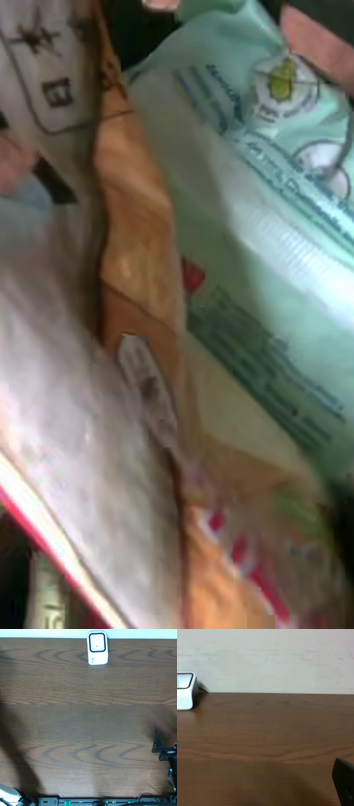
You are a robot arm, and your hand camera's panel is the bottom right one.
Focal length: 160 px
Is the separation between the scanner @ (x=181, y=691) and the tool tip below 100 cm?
Yes
